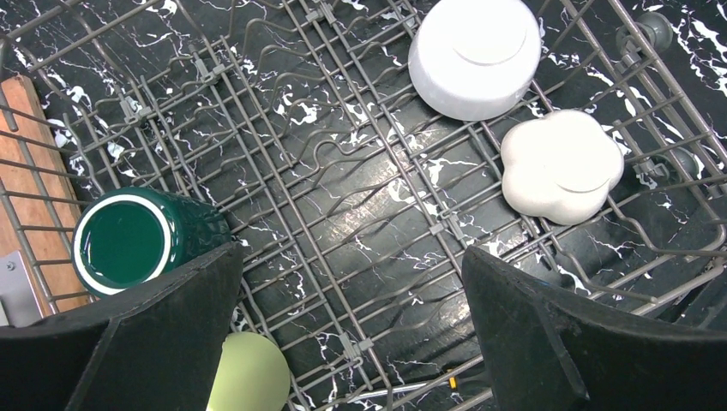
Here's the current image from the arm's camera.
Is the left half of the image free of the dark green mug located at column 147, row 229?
no
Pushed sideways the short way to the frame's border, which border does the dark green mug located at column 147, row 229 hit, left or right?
left
